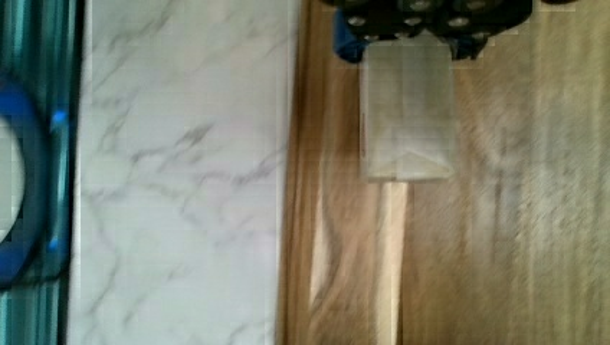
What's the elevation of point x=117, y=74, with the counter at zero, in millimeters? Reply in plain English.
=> Its height is 0 mm.
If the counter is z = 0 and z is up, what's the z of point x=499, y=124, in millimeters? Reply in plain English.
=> Its height is 17 mm.
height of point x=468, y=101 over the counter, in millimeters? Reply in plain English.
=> It's 17 mm up.
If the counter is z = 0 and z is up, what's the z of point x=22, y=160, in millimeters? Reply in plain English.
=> It's 0 mm up.
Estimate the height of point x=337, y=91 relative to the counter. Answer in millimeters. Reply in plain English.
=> Its height is 15 mm.
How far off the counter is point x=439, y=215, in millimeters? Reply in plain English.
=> It's 15 mm up.
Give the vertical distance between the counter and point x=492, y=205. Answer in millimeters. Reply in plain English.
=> It's 15 mm up.
